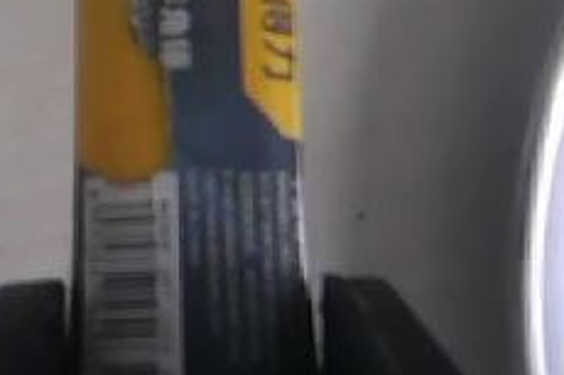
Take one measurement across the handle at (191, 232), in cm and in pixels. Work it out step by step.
Real size ≈ 1.8 cm
Edge pixels: (76, 229), (299, 235)
Apparent size = sqrt((299 - 76)^2 + (235 - 229)^2) = 223 px
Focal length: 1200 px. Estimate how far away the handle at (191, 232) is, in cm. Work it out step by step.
Depth = focal length * real size / apparent size = 1200 * 1.8 / 223 = 9.7 cm
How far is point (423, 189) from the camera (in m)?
0.183
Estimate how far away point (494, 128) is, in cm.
18.5
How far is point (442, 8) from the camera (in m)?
0.181
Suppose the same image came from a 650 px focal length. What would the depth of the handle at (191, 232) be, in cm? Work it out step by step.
Depth = focal length * real size / apparent size = 650 * 1.8 / 223 = 5.2 cm
